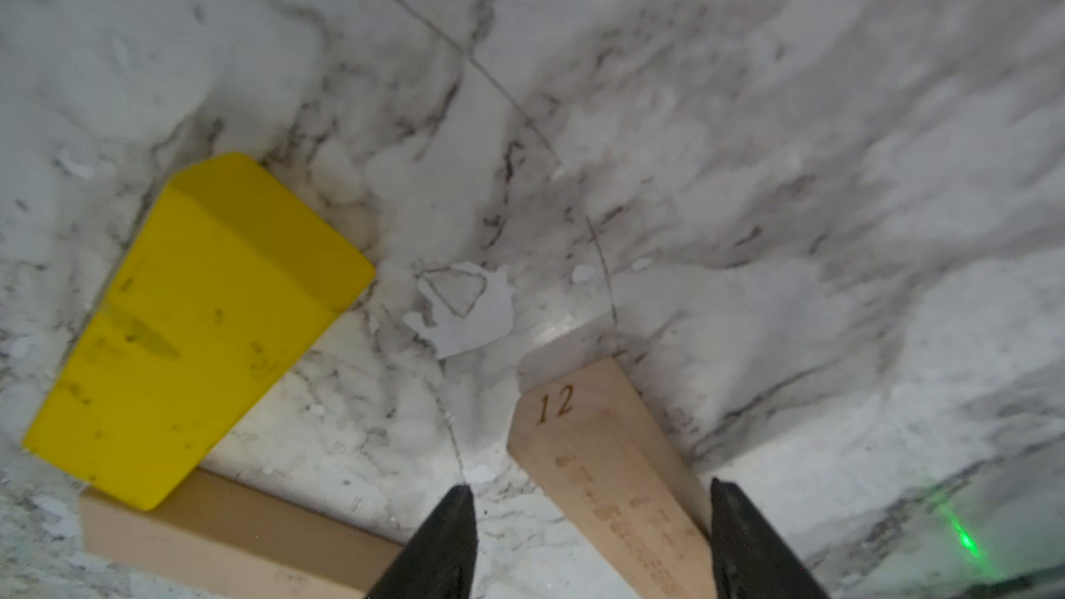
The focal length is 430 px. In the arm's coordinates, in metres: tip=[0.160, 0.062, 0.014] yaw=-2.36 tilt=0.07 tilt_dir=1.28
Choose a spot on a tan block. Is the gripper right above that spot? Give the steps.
Tan block: at (619, 505)
Going straight down, the gripper lands at: (588, 461)
Error right in the image ≈ 0.007 m
Error up in the image ≈ 0.007 m (measured parallel to the ground, though from here the point appears below the landing spot)
Image right, in the arm's axes = (cos(yaw), sin(yaw)) = (cos(-2.36), sin(-2.36)) = (-0.710, -0.704)
Image up, in the arm's axes = (-sin(yaw), cos(yaw)) = (0.704, -0.710)
Move = error right × image right + error up × image up = 0.007 × (-0.710, -0.704) + 0.007 × (0.704, -0.710) = (0.000, -0.010) m
New position = tip + move = (0.160, 0.062) + (0.000, -0.010) = (0.160, 0.052) m
Length of the move = √(0.000² + (-0.010)²) = 0.010 m
Lined up (within 0.02 m)? 0.010 < 0.02, so yes
